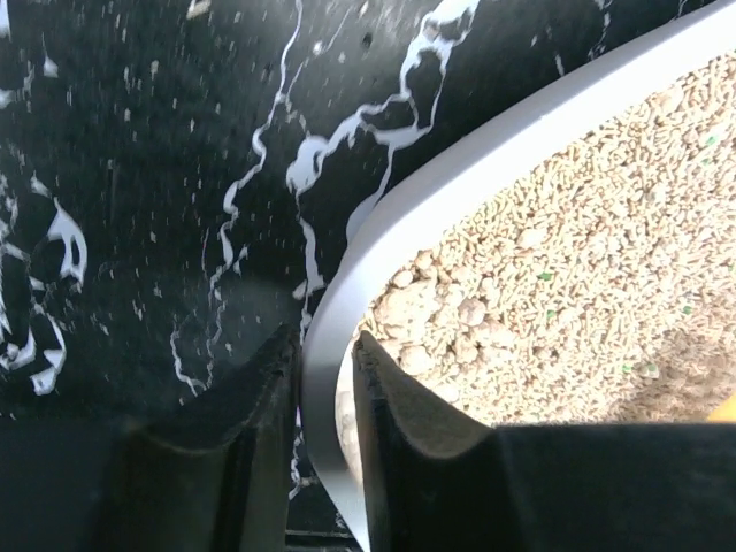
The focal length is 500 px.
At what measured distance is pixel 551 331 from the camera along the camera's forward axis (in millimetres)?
203

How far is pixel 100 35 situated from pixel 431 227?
4.64 inches

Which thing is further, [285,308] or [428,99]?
[285,308]

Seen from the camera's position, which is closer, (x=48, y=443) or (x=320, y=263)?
(x=48, y=443)

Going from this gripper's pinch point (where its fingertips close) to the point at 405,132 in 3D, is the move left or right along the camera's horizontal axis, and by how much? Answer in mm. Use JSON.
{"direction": "right", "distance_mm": 26}

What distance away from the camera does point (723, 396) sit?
0.804 feet

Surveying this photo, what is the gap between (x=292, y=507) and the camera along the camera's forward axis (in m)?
0.245

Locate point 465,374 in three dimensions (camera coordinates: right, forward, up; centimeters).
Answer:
(3.9, 20.3, -4.0)

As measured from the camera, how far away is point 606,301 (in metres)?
0.205

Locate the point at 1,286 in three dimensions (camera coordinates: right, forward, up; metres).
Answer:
(-0.132, 0.168, -0.004)

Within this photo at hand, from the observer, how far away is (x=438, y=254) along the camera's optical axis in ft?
0.569

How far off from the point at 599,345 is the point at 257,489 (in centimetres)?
17.6

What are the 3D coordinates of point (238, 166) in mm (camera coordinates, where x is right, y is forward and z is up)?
(-45, 170, 38)

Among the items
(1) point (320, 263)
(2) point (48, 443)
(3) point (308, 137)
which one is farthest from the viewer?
(1) point (320, 263)

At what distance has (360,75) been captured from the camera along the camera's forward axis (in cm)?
16.6

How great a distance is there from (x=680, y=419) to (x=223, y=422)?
244 mm

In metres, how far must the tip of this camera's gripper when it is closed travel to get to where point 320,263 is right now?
0.049

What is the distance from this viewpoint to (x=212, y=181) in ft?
0.556

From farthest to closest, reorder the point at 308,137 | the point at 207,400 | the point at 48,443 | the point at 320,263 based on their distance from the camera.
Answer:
1. the point at 320,263
2. the point at 308,137
3. the point at 207,400
4. the point at 48,443

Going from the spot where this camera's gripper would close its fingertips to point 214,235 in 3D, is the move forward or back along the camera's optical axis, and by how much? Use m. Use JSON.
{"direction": "forward", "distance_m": 0.029}

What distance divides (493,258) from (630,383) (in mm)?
104

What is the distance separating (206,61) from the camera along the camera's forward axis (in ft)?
0.504

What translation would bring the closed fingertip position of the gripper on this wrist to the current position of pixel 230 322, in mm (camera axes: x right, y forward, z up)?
(-41, 45, 1)

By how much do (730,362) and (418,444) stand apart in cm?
23.7

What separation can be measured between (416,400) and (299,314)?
4.48 inches

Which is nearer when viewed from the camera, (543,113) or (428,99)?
(543,113)

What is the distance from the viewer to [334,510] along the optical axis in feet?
0.825
